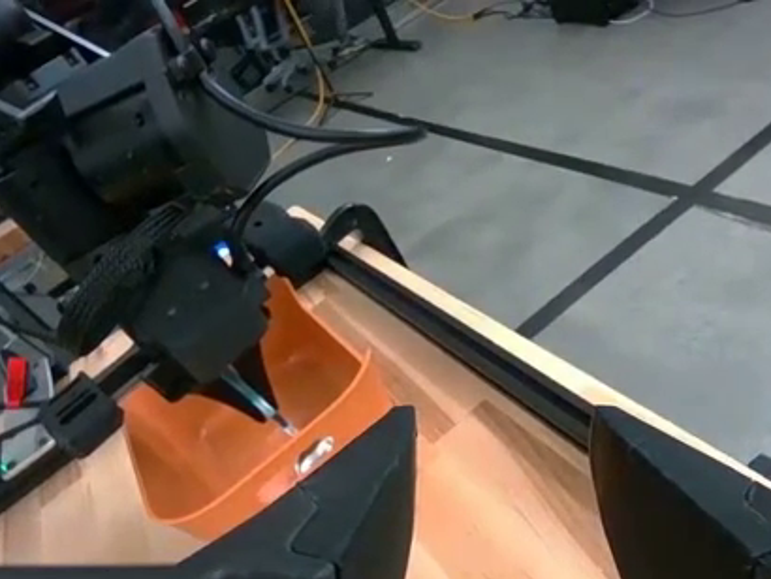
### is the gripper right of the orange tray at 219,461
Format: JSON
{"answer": true}

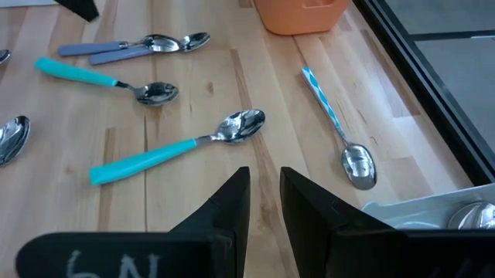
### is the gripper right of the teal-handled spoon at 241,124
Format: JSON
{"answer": true}

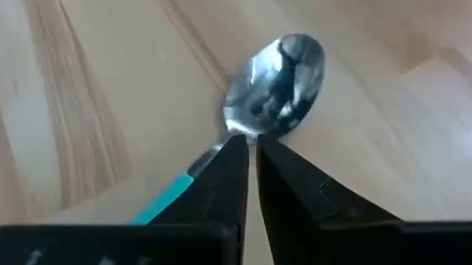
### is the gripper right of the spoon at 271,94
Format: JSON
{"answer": false}

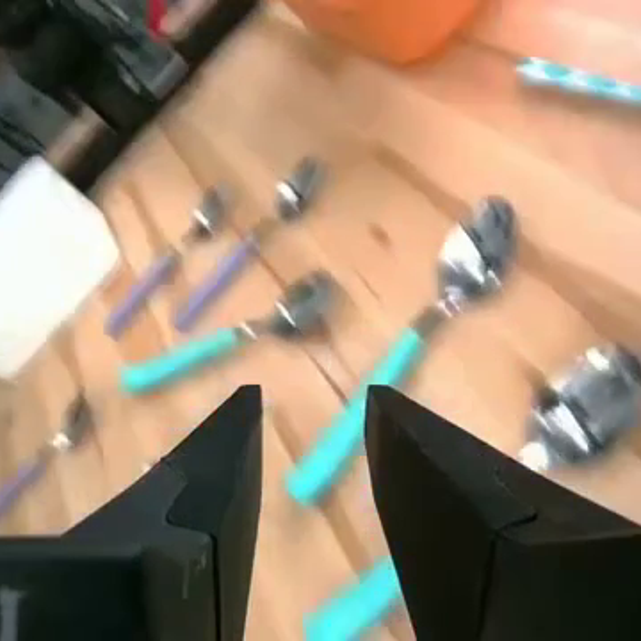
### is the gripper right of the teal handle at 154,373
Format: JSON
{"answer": true}

